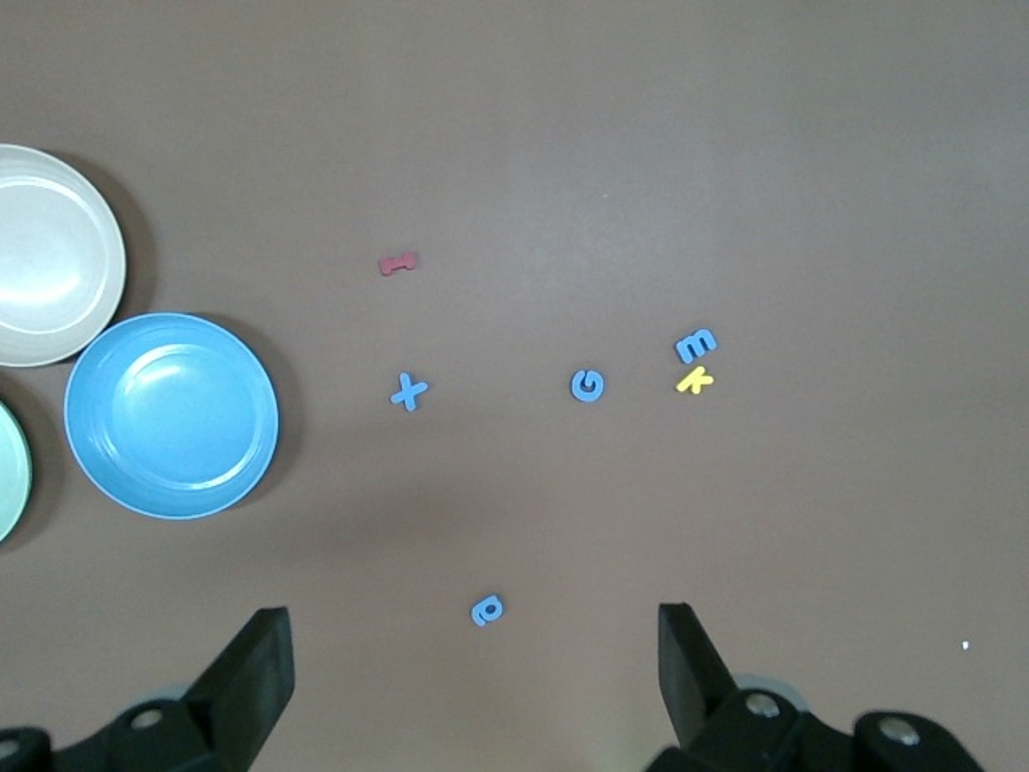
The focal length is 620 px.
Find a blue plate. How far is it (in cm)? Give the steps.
Pixel: (169, 401)
Edge pixels: (66, 416), (277, 416)
Size in pixels = 277 - 66 = 211 px
Real size ~ 19.3 cm
Distance = focal length * real size / size in pixels = 620 * 19.3 / 211 = 56.7 cm
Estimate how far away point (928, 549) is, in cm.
66.2
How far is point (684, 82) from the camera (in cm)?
59.0
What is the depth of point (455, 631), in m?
0.648
